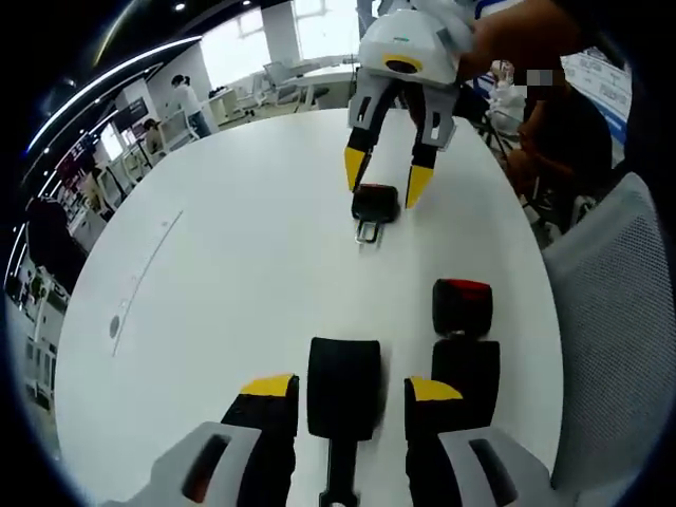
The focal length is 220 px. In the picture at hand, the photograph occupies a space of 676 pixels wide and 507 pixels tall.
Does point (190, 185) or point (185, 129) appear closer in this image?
point (190, 185)

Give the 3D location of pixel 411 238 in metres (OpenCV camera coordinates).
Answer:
(0.069, -0.034, 0.234)

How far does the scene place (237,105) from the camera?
8.977ft

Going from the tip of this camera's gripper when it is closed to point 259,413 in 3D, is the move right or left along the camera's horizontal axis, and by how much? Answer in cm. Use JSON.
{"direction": "left", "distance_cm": 3.6}

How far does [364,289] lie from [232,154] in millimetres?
464

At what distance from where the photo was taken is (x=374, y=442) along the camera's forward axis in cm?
13.4

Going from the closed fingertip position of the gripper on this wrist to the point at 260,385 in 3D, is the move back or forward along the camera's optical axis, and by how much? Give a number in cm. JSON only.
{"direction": "back", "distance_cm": 2.8}

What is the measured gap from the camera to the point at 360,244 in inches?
9.29

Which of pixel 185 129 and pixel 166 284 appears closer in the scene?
pixel 166 284

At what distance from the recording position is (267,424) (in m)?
0.061

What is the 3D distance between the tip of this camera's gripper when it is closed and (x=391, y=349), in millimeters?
68

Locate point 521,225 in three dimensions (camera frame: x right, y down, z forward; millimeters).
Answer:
(237, -60, 234)

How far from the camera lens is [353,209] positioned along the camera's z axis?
0.245 m

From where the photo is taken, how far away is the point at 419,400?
77 mm

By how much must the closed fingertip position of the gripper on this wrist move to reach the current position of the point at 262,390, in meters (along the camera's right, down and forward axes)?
(-0.041, -0.005, -0.032)

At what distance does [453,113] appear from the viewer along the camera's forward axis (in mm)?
161

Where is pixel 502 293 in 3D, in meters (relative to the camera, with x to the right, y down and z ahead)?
(0.158, 0.024, 0.189)

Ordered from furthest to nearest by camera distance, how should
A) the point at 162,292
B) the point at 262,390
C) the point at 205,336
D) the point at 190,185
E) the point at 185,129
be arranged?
the point at 185,129, the point at 190,185, the point at 162,292, the point at 205,336, the point at 262,390

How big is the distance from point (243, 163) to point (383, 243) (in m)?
0.349

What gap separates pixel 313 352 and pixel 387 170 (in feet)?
0.903

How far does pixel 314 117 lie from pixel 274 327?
558 mm

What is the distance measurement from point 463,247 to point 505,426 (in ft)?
0.622

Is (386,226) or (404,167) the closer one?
(386,226)

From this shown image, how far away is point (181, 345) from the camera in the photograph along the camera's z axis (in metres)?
0.187

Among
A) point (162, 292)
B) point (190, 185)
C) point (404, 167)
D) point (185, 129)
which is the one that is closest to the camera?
point (162, 292)

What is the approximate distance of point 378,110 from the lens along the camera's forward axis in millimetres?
179

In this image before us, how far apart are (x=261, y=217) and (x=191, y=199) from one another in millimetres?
206
